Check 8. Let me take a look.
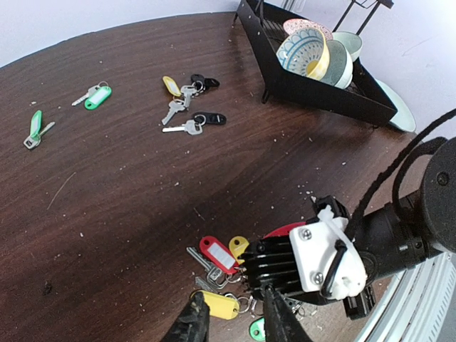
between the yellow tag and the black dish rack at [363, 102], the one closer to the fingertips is the yellow tag.
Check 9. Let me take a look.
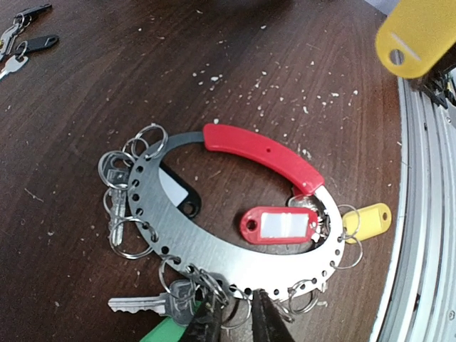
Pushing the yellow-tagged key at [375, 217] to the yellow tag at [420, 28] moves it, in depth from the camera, closer
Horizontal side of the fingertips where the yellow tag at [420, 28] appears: right
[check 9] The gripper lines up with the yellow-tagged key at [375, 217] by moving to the right.
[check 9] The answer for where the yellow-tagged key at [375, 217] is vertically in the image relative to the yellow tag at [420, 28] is down.
